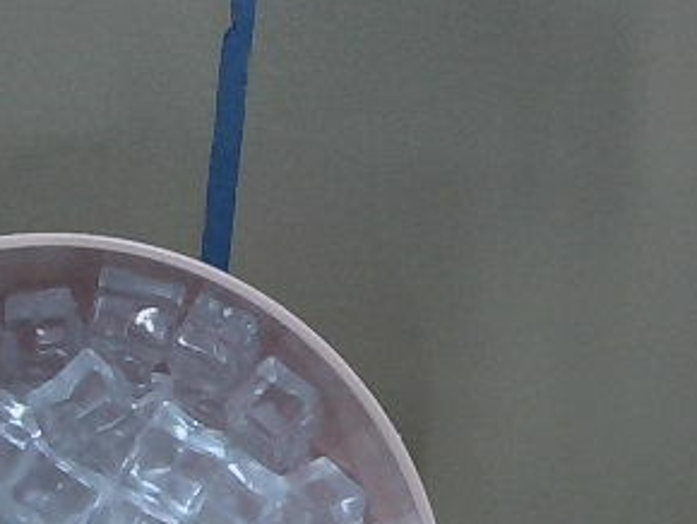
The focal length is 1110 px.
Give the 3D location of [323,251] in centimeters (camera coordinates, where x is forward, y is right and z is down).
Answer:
(38.0, -0.9, -0.4)

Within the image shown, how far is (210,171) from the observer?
37.8 centimetres

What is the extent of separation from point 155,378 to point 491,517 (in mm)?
133

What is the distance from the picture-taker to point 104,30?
377 millimetres

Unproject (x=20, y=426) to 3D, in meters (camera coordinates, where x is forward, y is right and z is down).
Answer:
(0.321, -0.096, 0.048)

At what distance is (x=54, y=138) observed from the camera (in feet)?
1.230

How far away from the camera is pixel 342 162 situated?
38.1 cm

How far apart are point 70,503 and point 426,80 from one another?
0.183 m

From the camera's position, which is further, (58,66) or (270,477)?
(58,66)

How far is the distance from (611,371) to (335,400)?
121 mm

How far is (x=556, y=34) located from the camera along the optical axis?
0.387 m

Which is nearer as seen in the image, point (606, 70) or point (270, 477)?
point (270, 477)

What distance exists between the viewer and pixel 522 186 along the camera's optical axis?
1.263ft

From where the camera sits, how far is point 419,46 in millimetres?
384

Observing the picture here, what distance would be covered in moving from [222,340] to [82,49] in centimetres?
12.8

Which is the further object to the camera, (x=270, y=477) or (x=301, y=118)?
(x=301, y=118)

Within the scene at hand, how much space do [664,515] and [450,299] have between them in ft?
0.341

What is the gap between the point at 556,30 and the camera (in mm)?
387

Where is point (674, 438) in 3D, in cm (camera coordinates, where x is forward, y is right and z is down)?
(38.7, 11.1, 6.0)

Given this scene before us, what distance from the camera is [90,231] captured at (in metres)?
0.375

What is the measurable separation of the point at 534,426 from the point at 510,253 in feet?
0.196
